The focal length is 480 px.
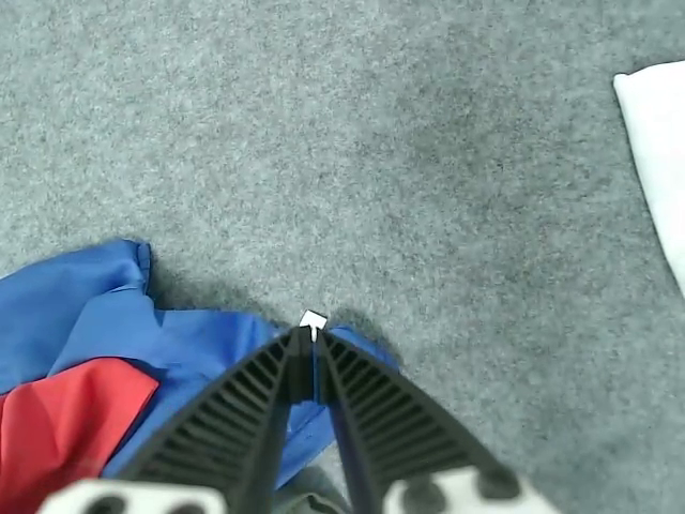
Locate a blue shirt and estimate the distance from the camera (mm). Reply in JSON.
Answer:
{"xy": [87, 311], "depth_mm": 277}

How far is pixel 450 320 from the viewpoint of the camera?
282 mm

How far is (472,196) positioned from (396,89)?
3.18 inches

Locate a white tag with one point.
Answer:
(313, 319)

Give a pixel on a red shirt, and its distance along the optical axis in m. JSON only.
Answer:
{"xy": [54, 419], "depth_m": 0.262}

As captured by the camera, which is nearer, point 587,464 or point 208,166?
point 587,464

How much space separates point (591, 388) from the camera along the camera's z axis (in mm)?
269

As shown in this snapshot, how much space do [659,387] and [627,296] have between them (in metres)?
0.052

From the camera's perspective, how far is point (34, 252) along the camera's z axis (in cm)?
32.5

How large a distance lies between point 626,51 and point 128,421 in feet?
1.143

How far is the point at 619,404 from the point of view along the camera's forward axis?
266 millimetres

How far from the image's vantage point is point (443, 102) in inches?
11.49

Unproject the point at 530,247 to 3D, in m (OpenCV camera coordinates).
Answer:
(0.109, -0.006, 0.279)

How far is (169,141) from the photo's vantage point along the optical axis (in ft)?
1.037

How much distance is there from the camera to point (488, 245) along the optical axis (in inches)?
11.10

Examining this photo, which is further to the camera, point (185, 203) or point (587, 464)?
point (185, 203)

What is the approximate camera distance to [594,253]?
0.273m

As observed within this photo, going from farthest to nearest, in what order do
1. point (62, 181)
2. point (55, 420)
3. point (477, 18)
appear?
point (62, 181)
point (477, 18)
point (55, 420)

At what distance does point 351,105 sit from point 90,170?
0.179m

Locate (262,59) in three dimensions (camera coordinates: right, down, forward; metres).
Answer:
(-0.050, -0.127, 0.311)
